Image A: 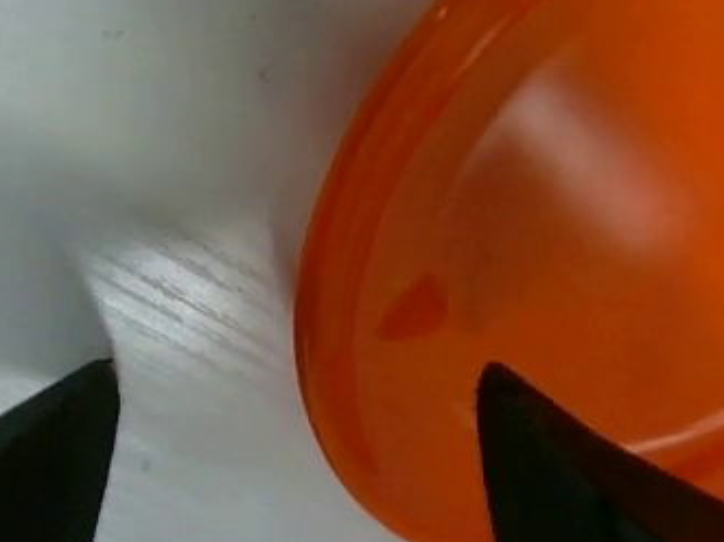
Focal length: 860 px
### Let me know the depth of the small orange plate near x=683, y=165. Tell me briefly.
It's roughly 15 centimeters from the lens.

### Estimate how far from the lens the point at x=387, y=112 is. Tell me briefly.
Somewhere near 13 centimeters.

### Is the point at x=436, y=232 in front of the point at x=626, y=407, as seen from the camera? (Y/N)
Y.

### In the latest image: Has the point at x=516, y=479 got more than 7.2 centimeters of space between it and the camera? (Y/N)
Y.

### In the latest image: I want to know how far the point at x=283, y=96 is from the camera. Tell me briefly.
Close to 13 centimeters.

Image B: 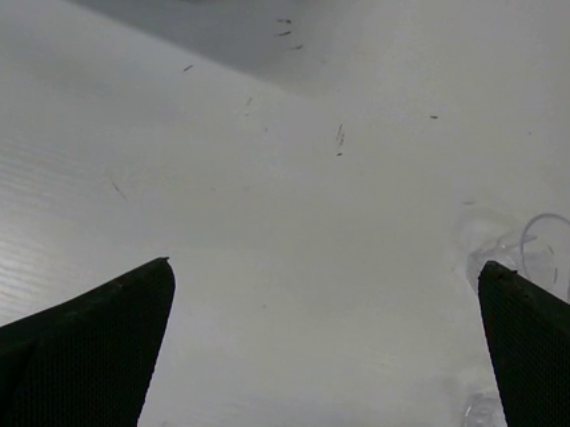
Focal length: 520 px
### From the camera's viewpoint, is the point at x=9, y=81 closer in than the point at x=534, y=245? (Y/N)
Y.

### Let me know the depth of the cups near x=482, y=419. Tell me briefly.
The camera is 36 centimeters from the cups near x=482, y=419.

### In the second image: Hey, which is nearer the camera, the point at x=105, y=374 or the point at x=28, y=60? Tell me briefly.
The point at x=105, y=374.

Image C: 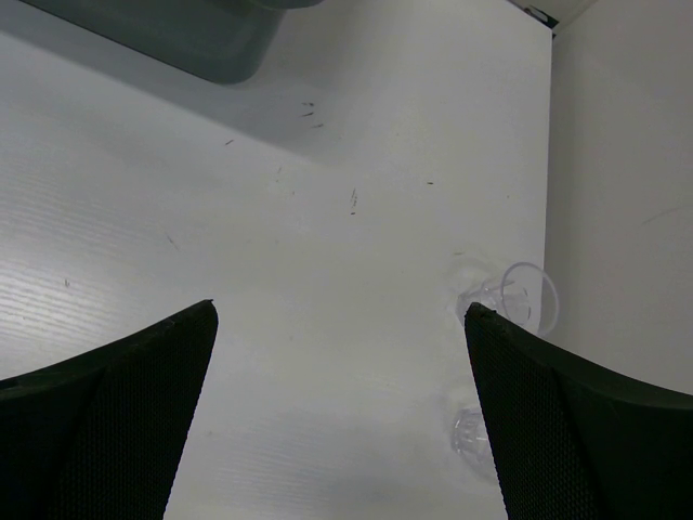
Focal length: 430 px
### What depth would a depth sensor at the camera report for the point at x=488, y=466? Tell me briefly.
About 37 centimeters from the camera.

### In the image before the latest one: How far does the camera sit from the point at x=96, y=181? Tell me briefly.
Its depth is about 33 centimeters.

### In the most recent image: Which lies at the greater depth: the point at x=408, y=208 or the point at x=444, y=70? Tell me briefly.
It would be the point at x=444, y=70.

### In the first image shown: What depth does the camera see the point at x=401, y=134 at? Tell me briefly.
13 centimeters from the camera.

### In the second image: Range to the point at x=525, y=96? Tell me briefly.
About 45 centimeters from the camera.

